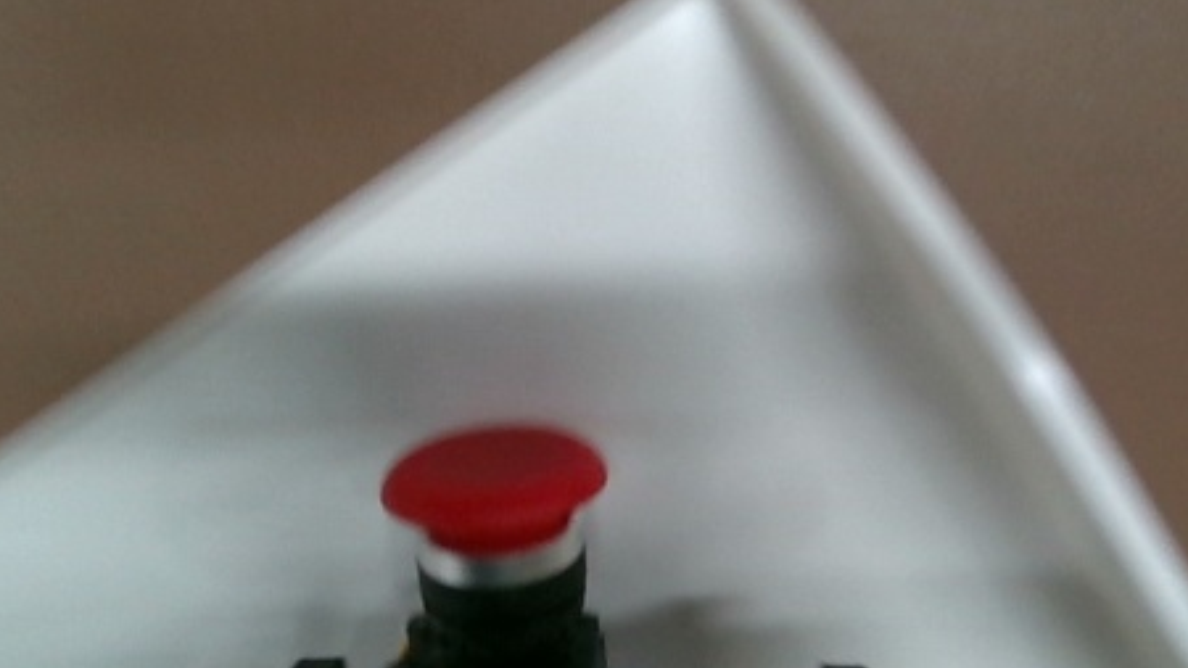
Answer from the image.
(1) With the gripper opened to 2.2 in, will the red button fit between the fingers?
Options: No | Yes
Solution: Yes
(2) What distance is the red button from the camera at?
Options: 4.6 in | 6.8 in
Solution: 6.8 in
